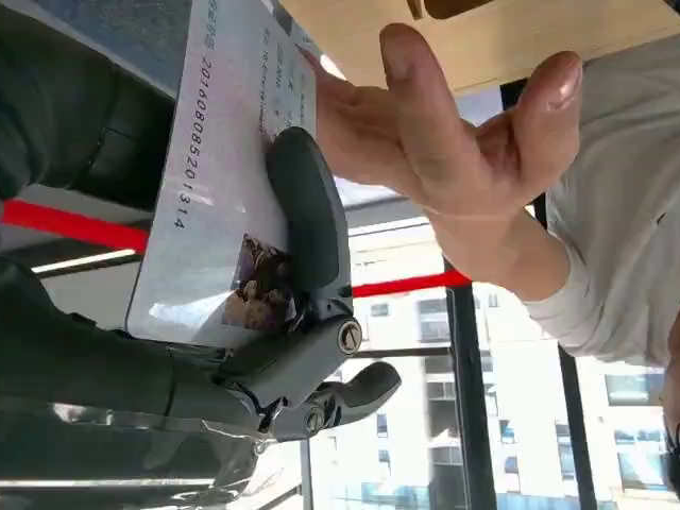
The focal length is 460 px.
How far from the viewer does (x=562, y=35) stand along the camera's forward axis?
0.458 meters

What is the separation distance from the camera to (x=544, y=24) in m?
0.437

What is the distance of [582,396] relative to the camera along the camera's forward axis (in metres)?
2.829

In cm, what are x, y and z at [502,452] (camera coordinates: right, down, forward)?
(103.3, 126.3, 296.4)

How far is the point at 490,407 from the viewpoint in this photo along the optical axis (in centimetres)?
305.8

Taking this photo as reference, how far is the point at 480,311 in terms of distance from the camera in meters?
3.214

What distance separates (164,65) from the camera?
1679 mm

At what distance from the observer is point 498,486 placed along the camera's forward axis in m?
2.928

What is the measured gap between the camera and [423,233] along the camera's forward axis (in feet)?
11.539

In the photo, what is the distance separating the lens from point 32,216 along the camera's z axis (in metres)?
0.677
